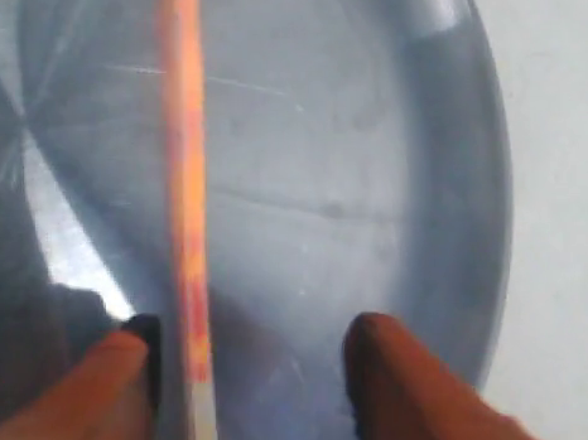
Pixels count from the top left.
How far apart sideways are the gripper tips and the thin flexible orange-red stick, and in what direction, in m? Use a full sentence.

The side-to-side move that centers the gripper on the thin flexible orange-red stick is 0.020 m to the left.

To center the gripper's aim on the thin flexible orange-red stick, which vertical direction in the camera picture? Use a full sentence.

In the camera picture, the jaws need to travel toward the thin flexible orange-red stick by going up.

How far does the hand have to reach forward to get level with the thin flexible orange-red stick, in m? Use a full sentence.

Measured along the approach axis, the fingertips are short of the thin flexible orange-red stick by 0.064 m.

